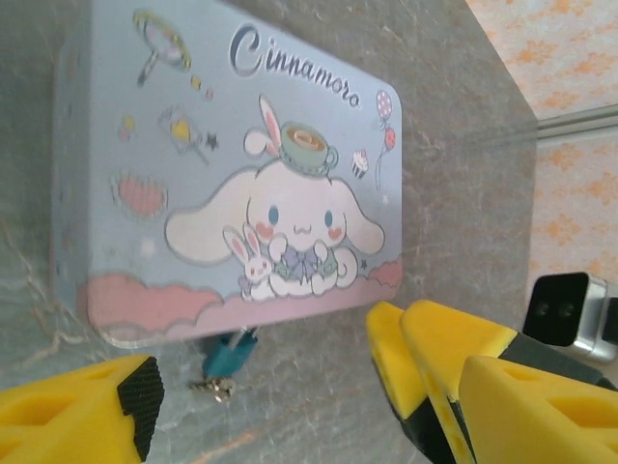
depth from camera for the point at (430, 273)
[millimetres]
407 mm

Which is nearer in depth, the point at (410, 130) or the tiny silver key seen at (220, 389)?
the tiny silver key seen at (220, 389)

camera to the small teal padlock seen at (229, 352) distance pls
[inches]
8.2 in

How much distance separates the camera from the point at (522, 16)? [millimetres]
515 mm

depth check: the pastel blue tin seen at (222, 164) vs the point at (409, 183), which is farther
the point at (409, 183)

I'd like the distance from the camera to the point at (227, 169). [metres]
0.148 m

